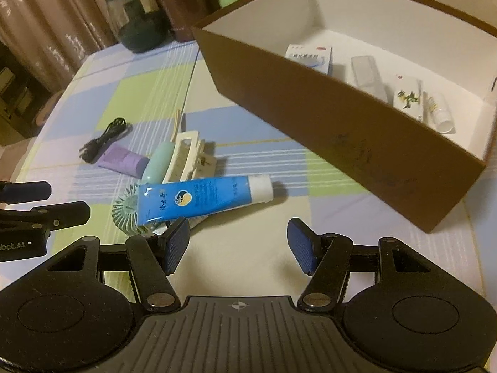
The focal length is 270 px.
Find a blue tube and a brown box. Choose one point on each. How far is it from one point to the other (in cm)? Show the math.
Blue tube: pixel (204, 196), depth ≈ 25.9 cm
Brown box: pixel (422, 170), depth ≈ 16.3 cm
Offset across the image ≈ 17.1 cm
Depth offset = 25.9 - 16.3 = 9.6 cm
Total distance = √(offset across the image² + depth offset²) = √(17.1² + 9.6²) = 19.6 cm
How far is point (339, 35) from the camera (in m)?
0.411
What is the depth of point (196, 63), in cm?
46.9
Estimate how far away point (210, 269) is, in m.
0.244
